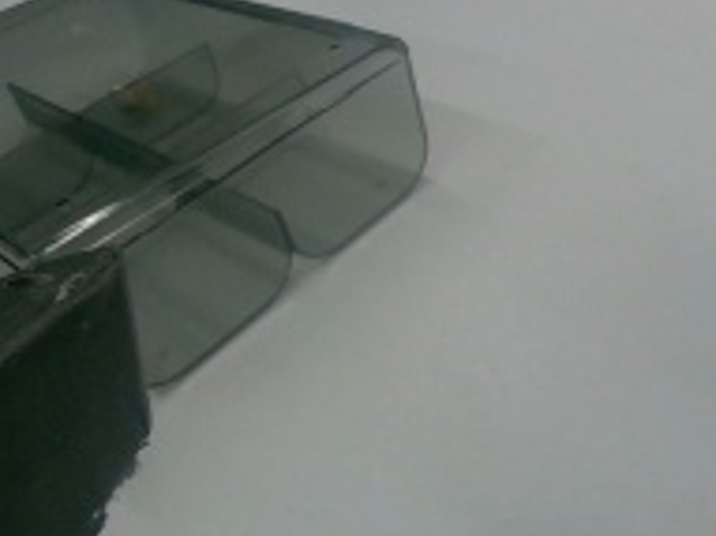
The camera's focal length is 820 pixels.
Query: I'd like the distance from the camera to the spot at pixel [466, 110].
Result: 11.9 in
Query: I'd like the distance from the camera to the spot at pixel [537, 447].
Result: 7.1 in
Query: I'd like the distance from the camera to the spot at pixel [669, 429].
Result: 6.9 in
Query: I'd like the distance from the camera to the spot at pixel [710, 91].
Result: 10.6 in
Query: I'd like the distance from the camera to the spot at pixel [474, 84].
Result: 12.4 in
